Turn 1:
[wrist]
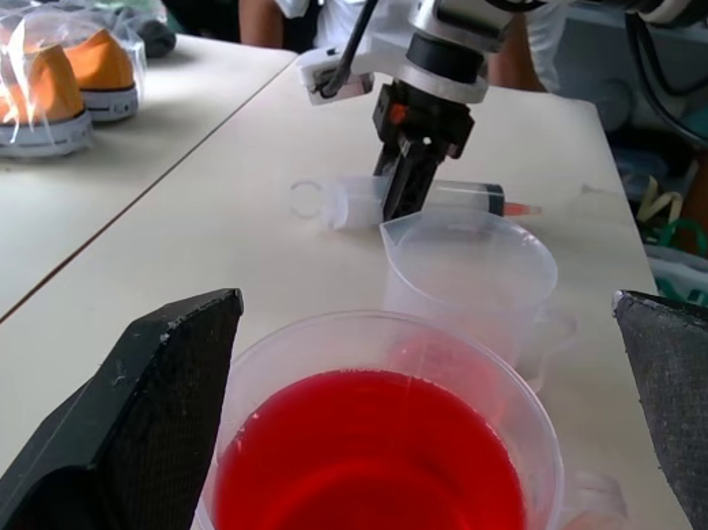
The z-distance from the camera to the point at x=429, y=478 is 7.6 inches.
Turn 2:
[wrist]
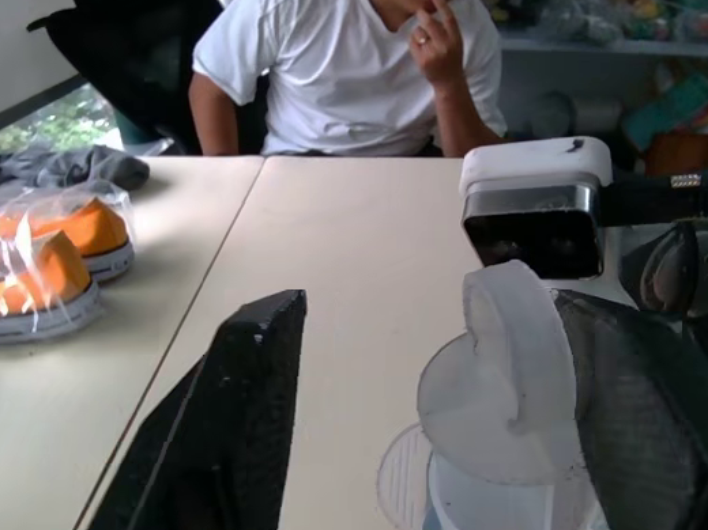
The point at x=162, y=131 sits 43.6 inches from the camera.
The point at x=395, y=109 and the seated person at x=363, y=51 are 4.9 inches apart.
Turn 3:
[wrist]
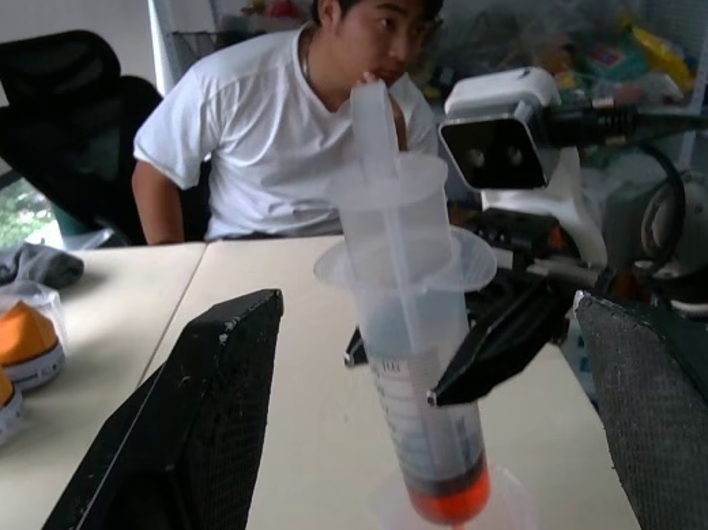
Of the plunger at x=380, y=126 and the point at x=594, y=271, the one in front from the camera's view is the plunger at x=380, y=126.
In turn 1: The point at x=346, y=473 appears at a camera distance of 7.7 inches.
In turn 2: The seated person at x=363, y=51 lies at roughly 37.3 inches from the camera.
